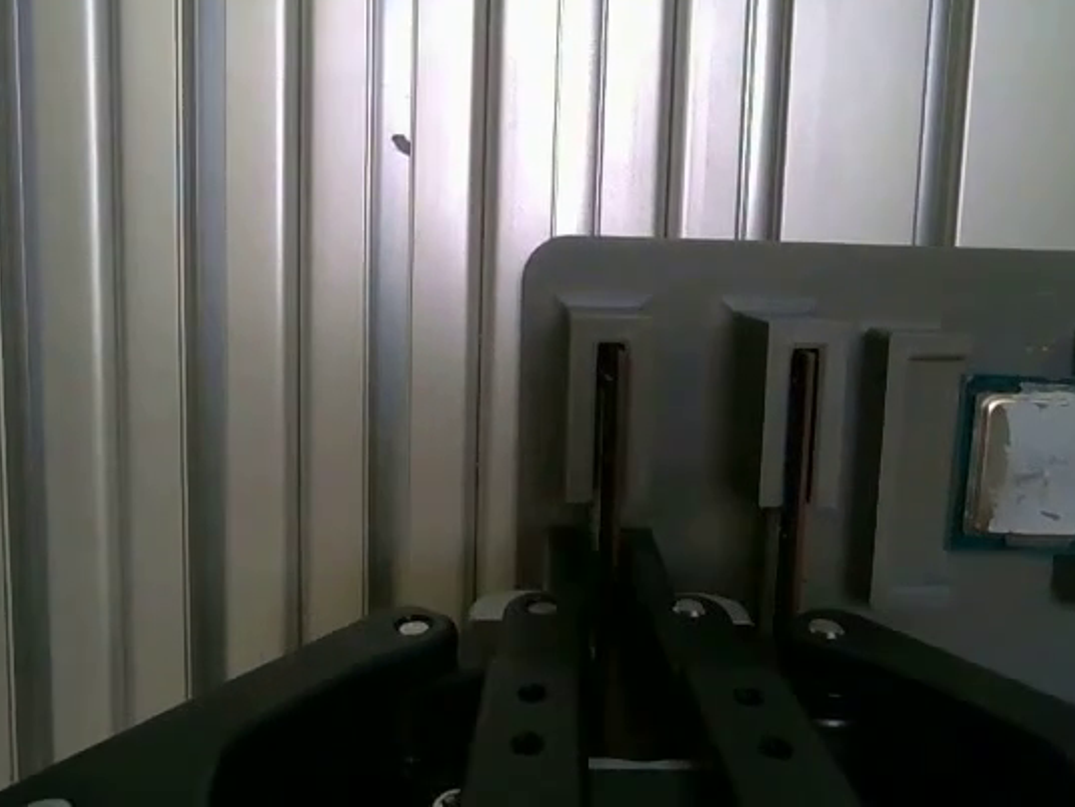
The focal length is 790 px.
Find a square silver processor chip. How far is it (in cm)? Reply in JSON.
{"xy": [1049, 441], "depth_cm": 15.7}
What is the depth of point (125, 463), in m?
0.173
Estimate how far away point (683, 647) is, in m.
0.102
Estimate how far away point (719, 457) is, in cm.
16.6
